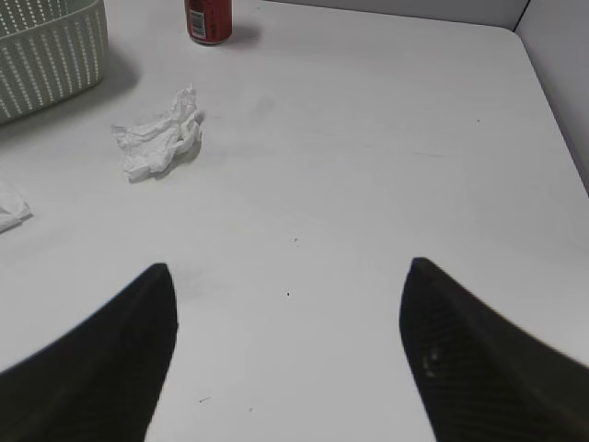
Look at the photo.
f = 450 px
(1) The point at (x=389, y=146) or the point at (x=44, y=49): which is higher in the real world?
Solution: point at (x=44, y=49)
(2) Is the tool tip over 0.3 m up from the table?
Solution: nope
